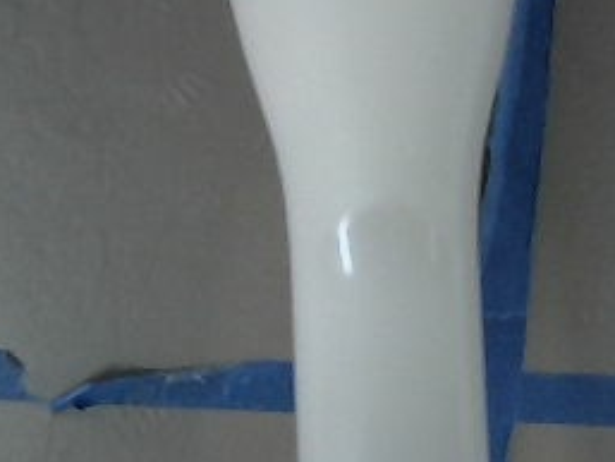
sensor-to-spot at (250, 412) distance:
19.9 cm.
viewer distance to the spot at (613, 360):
19.5 cm.
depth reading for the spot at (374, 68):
12.8 cm.
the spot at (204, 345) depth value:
19.6 cm.
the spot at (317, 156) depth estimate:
13.0 cm.
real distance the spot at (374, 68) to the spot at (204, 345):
8.2 cm.
